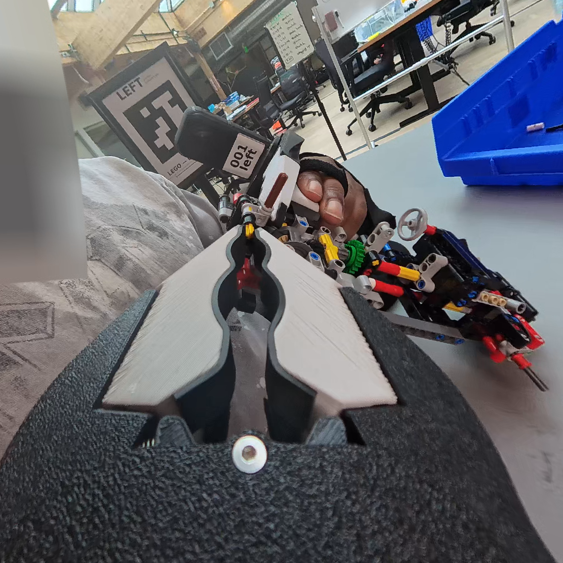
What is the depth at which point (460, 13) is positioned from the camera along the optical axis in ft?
10.296

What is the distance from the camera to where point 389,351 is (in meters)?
0.080

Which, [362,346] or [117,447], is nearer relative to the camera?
[117,447]

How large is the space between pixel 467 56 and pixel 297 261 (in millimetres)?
4525

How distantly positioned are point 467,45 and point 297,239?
493.1 centimetres

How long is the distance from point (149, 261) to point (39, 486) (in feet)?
0.797

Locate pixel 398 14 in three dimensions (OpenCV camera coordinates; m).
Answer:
(0.902, -2.102, 2.333)

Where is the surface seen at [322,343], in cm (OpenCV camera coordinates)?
(1.0, 1.5, 8.0)

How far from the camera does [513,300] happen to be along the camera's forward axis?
200mm

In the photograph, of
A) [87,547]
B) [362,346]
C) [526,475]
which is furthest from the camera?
[526,475]

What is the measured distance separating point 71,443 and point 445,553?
0.204 feet

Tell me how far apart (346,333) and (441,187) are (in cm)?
44.6

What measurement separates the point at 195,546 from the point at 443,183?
1.671ft

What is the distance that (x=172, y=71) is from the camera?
2.362 feet

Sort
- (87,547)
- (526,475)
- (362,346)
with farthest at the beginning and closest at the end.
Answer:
(526,475) > (362,346) > (87,547)

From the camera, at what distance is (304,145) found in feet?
13.722

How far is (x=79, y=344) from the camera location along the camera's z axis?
0.200 metres

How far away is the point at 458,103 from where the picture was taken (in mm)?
391

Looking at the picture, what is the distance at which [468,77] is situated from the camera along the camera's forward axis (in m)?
2.876

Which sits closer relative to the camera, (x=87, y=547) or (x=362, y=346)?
(x=87, y=547)

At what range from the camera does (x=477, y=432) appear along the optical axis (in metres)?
0.065

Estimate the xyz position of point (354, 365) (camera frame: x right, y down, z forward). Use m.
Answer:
(0.017, 0.019, 0.075)
